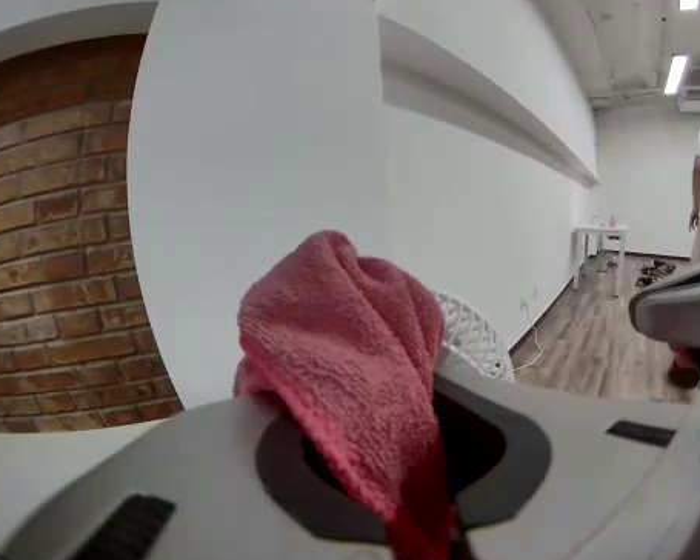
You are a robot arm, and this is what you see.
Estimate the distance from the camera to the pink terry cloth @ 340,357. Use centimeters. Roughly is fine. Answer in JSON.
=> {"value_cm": 7}
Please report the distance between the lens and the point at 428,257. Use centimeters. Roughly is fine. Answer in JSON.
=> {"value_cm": 74}
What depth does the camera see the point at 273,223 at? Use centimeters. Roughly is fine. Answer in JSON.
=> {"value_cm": 32}
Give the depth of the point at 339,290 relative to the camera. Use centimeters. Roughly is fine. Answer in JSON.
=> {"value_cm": 9}
